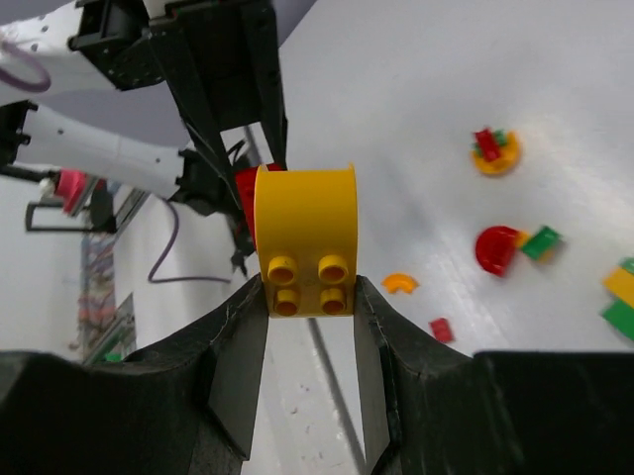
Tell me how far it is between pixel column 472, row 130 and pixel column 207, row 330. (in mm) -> 426 mm
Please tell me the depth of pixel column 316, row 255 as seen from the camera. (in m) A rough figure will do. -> 0.12 m
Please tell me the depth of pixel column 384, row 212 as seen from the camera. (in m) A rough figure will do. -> 0.50 m
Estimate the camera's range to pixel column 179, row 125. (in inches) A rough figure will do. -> 35 in
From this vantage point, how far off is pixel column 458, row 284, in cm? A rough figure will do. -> 41 cm
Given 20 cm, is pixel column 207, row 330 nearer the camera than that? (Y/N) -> Y
